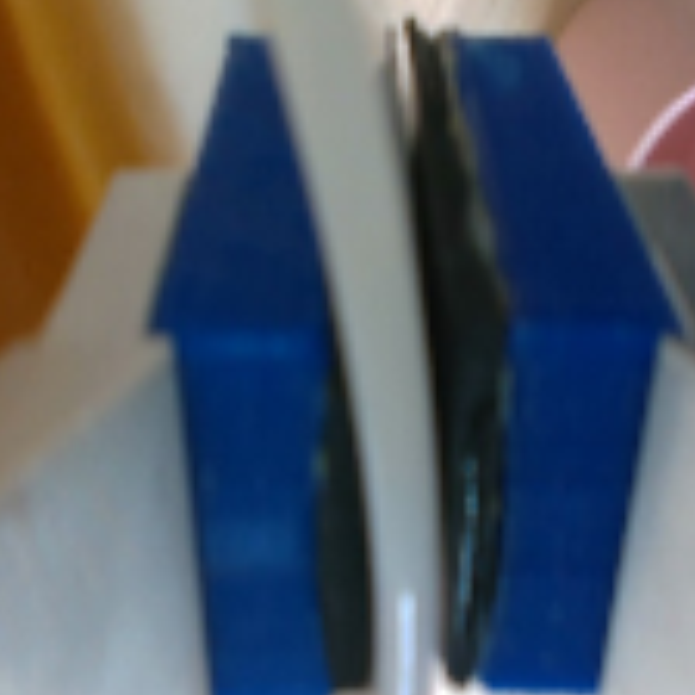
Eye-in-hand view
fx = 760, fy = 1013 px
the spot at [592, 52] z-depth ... 0.27 metres
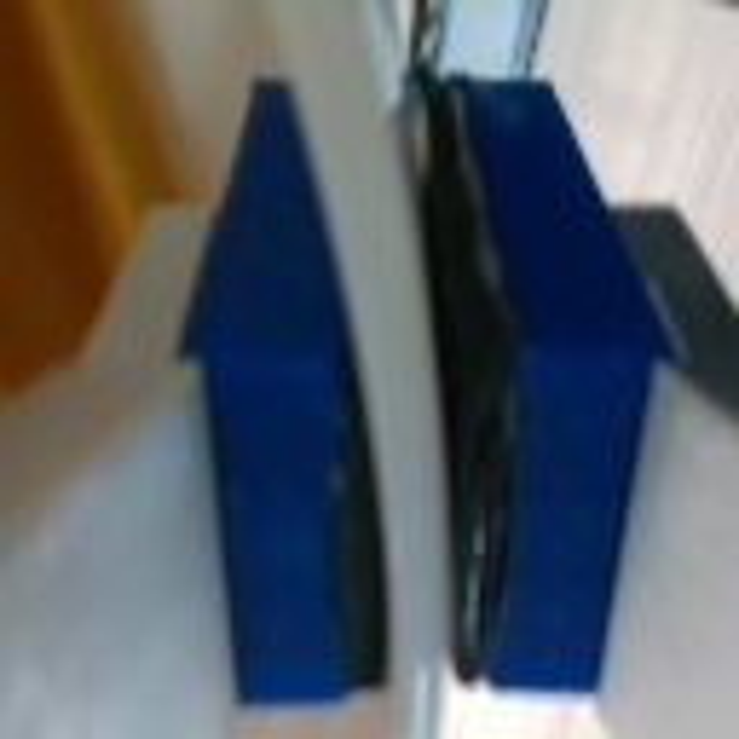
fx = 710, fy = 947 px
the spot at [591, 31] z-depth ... 0.31 metres
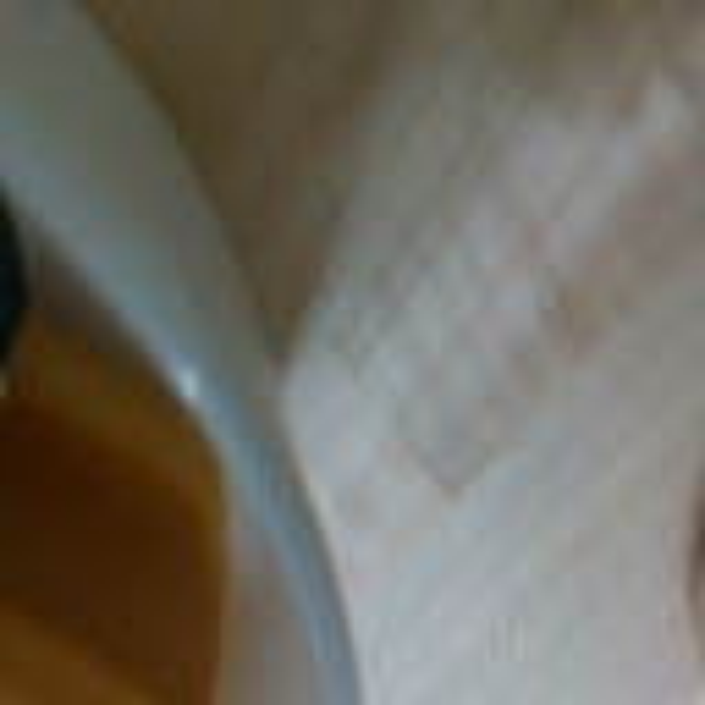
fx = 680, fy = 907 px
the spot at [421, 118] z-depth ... 0.09 metres
